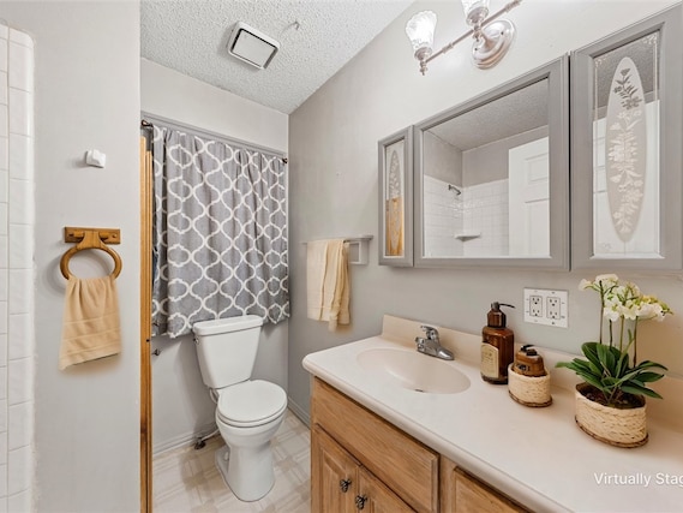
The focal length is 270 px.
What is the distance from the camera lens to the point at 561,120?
0.74 meters

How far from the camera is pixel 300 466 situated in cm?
152

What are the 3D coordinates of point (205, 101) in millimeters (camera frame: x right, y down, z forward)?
(-863, -986, 1726)

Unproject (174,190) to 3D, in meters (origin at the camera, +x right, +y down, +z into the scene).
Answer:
(-0.96, -0.38, 1.57)

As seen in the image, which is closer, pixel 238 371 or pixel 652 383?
pixel 652 383

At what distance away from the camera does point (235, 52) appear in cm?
146

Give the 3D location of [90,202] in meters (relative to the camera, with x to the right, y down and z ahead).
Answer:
(-0.87, -0.19, 0.95)

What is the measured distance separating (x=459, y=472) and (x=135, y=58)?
1.65 m

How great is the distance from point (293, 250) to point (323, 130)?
0.86m

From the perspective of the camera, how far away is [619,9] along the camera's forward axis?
70 cm

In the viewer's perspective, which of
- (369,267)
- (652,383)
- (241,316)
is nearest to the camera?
(652,383)

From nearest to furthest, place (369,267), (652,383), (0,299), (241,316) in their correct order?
(652,383) → (0,299) → (369,267) → (241,316)

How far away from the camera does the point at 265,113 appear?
6.48 feet

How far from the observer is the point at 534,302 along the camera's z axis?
2.74ft

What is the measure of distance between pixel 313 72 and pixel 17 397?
1.94 m

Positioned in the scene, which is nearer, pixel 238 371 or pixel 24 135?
pixel 24 135

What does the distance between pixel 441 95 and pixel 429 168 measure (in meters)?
0.29

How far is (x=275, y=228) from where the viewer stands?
1.99 metres

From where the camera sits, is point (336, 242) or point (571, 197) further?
point (336, 242)

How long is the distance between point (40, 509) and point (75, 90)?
4.51 feet

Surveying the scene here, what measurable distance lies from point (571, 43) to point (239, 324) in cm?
187

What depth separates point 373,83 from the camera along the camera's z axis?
140 centimetres

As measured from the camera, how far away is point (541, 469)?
0.47 m
